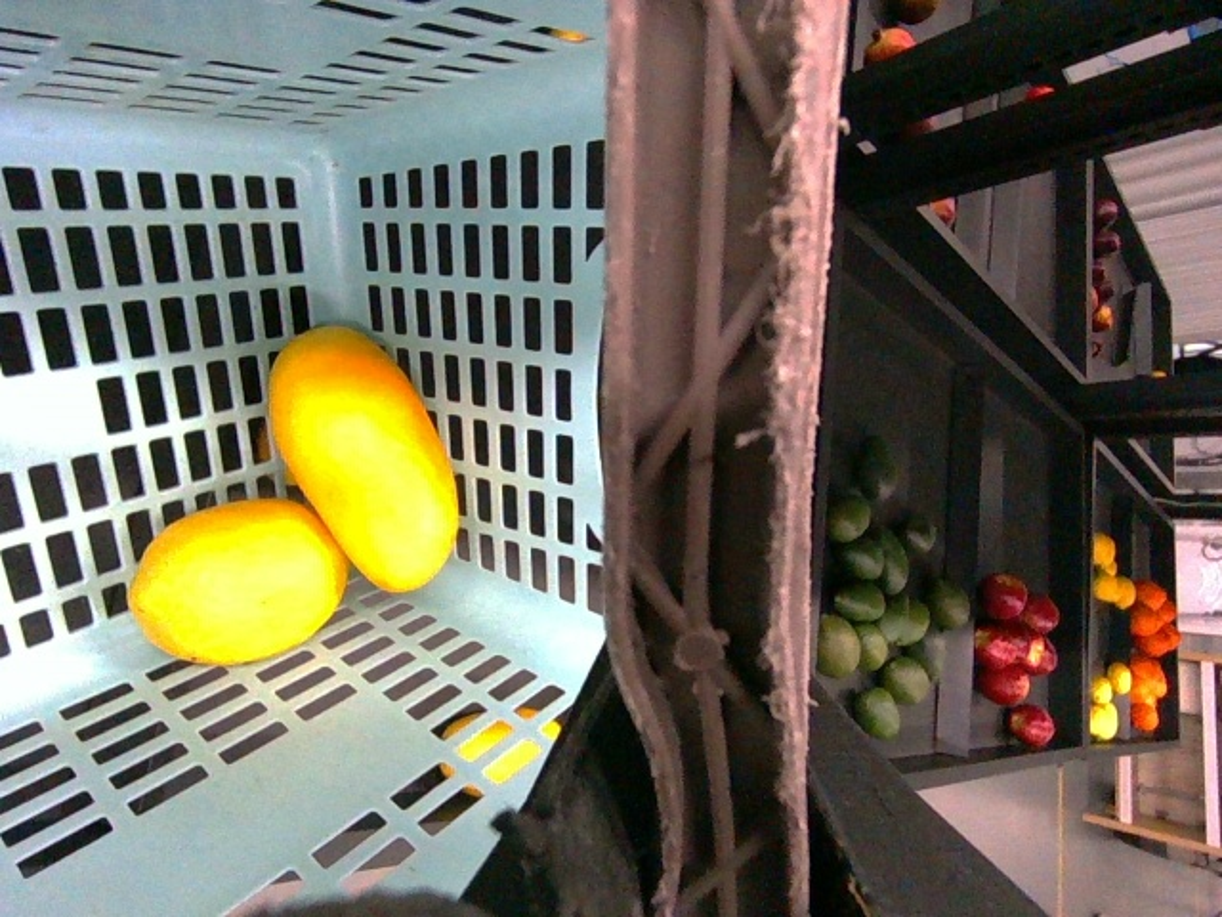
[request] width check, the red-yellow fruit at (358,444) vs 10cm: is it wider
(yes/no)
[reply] no
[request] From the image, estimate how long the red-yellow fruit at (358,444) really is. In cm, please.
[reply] 10.9
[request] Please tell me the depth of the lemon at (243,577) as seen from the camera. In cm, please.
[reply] 28.0
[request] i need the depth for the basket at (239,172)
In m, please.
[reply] 0.297
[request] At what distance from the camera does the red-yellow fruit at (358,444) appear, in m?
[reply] 0.288
